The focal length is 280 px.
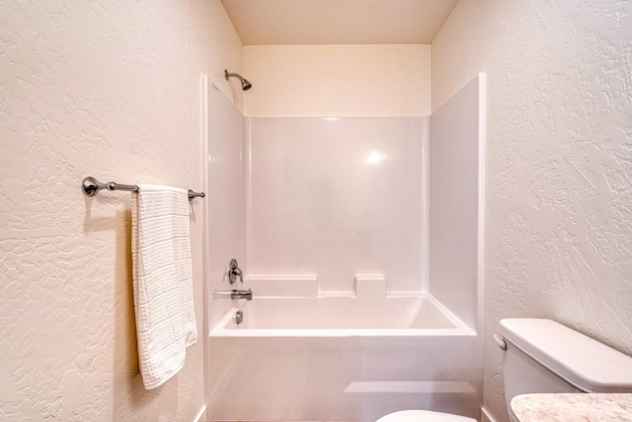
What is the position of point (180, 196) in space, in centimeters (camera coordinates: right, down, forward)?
(-54, -6, 113)

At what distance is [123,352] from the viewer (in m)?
0.92

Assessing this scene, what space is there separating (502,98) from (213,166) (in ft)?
5.01

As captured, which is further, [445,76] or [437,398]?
[445,76]

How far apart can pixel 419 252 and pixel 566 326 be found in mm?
1343

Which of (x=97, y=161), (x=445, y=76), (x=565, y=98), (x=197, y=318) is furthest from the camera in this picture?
(x=445, y=76)

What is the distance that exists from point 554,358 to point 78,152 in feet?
4.63

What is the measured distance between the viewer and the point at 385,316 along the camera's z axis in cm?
227

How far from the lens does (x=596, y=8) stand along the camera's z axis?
878 mm

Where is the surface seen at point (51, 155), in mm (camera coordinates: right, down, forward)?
(-627, -131, 673)

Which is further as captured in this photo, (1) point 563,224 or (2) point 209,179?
(2) point 209,179

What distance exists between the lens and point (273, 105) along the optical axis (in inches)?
92.4

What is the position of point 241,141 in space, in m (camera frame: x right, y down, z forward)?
(-0.59, -0.55, 2.25)

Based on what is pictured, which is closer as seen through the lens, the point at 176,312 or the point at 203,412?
the point at 176,312

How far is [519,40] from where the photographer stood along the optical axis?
4.02 ft

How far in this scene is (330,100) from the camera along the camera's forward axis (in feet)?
7.67

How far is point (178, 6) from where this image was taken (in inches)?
49.7

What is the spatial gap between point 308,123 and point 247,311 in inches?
61.1

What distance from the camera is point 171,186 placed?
47.7 inches

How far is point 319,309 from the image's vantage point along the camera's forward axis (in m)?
2.30

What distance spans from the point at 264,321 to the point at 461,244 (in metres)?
1.55

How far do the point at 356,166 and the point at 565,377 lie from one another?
1808 mm

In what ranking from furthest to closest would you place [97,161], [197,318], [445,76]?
[445,76], [197,318], [97,161]
